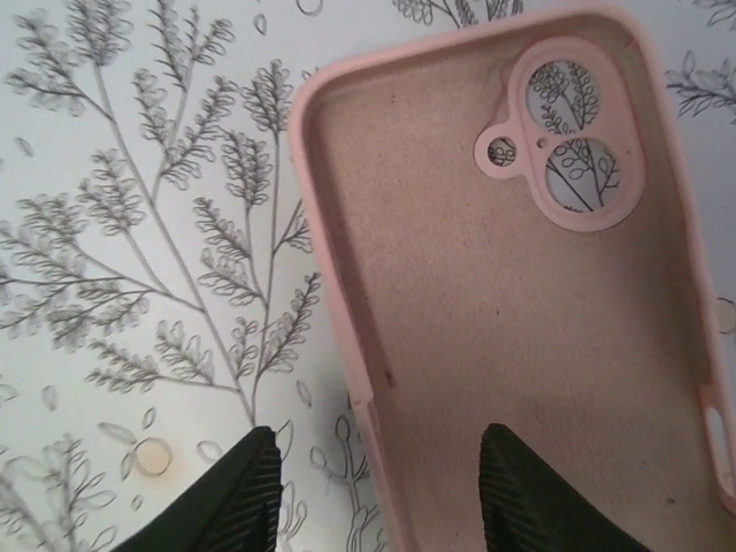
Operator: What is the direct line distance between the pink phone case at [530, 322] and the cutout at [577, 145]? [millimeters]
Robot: 41 mm
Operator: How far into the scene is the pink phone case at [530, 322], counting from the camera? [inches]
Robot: 4.4 in
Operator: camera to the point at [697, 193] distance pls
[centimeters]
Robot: 10.9 cm
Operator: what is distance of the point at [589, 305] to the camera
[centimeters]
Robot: 11.1 cm
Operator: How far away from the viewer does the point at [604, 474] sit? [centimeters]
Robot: 11.3 cm
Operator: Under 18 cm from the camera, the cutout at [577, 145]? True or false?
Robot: true
